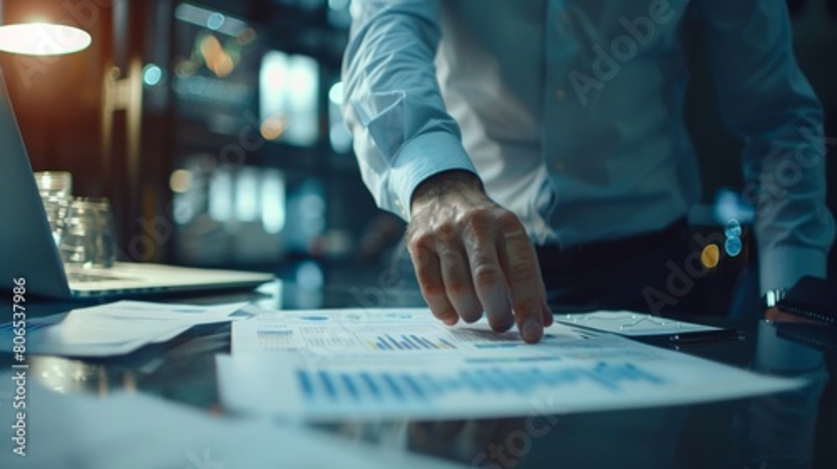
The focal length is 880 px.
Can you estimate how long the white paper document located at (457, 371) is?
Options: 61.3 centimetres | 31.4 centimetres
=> 31.4 centimetres
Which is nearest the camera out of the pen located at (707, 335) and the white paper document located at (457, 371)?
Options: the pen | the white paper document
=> the white paper document
